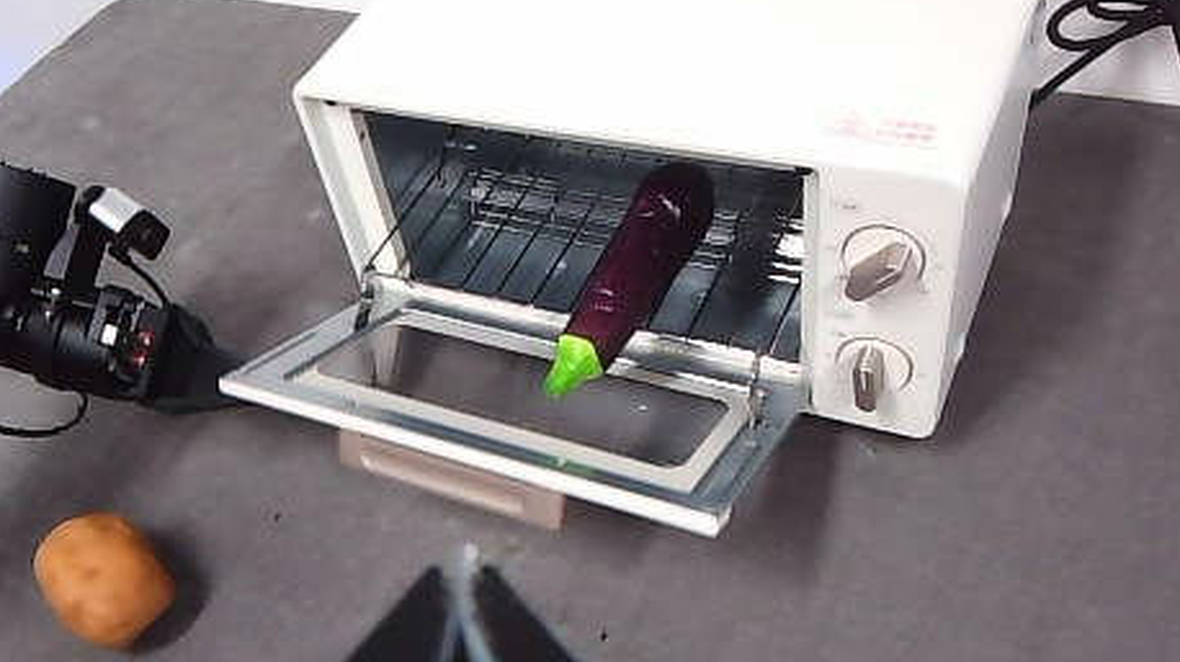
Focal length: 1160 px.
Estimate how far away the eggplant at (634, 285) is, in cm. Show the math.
Actual size ≈ 4.2 cm
Edges: (595, 263), (662, 301)
Apparent size = √((662 − 595)² + (301 − 263)²) = 77 px
Distance = focal length × actual size / apparent size = 1160 × 4.2 / 77 = 63.3 cm
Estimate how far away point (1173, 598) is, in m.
0.57
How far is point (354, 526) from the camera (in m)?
0.68
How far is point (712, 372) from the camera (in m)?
0.67
